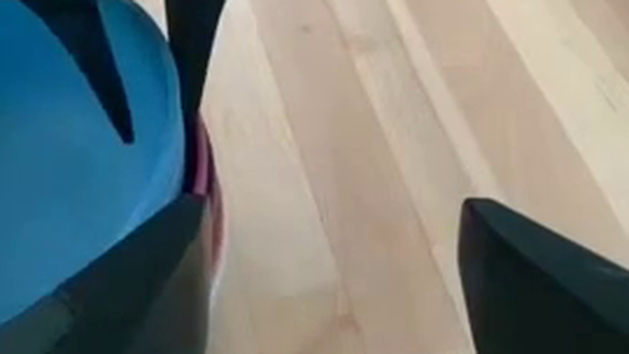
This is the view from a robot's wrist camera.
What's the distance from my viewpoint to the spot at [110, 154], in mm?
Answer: 296 mm.
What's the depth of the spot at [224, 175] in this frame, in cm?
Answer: 40.6 cm.
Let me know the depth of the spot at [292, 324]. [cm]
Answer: 36.0 cm.
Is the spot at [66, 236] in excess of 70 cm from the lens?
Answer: No.
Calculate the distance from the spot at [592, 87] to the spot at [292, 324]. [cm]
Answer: 21.6 cm.
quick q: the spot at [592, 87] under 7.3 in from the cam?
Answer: No.
